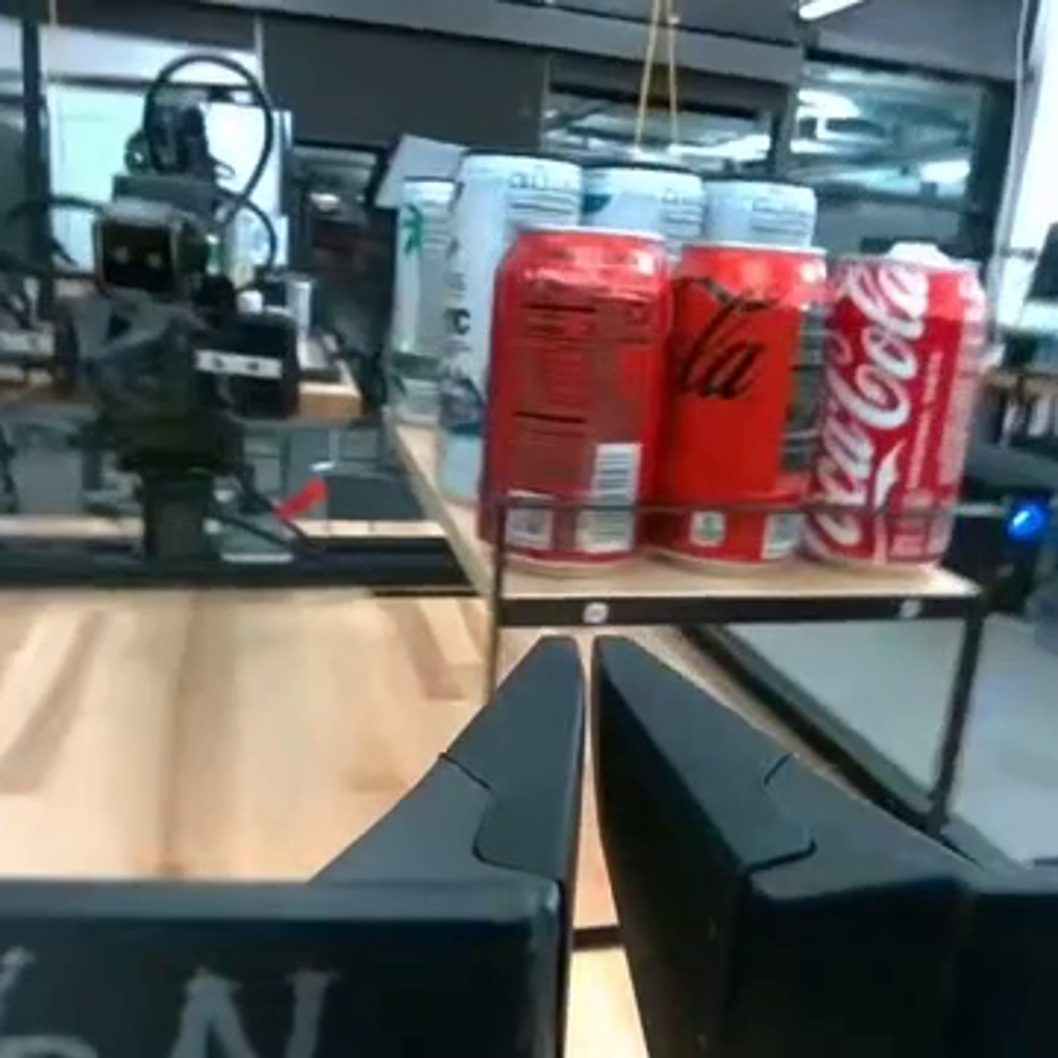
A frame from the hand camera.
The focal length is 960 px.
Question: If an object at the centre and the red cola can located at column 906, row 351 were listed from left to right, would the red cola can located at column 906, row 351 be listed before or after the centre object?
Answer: after

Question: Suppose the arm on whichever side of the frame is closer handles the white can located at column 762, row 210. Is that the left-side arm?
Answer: no

